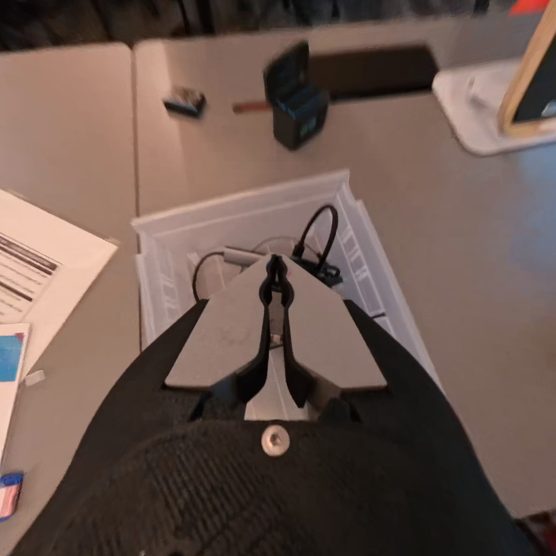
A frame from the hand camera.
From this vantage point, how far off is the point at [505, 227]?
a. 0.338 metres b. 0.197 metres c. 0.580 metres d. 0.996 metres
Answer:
a
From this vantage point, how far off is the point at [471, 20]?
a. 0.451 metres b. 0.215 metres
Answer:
a
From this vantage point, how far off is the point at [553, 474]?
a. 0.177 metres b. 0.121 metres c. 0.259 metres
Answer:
c
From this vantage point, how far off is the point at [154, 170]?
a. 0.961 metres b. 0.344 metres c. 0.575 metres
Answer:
b
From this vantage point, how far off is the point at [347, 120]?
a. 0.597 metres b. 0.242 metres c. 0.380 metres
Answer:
c
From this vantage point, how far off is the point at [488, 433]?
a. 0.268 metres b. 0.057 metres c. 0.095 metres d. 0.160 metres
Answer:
a
